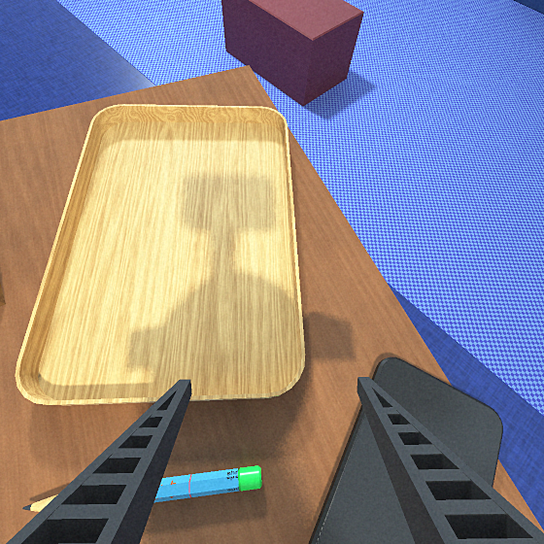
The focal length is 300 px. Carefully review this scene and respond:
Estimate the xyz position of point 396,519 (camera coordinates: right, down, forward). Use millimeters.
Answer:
(63, 126, 153)

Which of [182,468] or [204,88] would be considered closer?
[182,468]

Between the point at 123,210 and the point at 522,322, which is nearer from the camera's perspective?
the point at 123,210

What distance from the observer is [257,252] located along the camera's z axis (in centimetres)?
21.9

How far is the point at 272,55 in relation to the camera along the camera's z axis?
1.18m

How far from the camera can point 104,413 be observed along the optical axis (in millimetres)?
174

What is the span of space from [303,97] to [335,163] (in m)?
0.32

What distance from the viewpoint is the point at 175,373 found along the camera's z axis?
0.18 m

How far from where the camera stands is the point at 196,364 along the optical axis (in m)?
0.18

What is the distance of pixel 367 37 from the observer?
4.793 ft

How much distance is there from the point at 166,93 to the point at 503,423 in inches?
14.73

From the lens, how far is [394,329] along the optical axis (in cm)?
20.2

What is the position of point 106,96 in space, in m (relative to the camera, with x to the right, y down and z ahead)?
(-0.158, -0.167, 0.287)

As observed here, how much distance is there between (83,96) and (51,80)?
0.04 meters

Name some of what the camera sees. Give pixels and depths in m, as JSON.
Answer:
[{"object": "phone", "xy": [363, 472], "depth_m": 0.160}, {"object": "pencil", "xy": [195, 485], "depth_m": 0.154}, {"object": "tray", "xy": [171, 262], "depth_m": 0.213}]

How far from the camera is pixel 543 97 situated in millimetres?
1325

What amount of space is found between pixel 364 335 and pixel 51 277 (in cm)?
20.7

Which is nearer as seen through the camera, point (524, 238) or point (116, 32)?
point (524, 238)
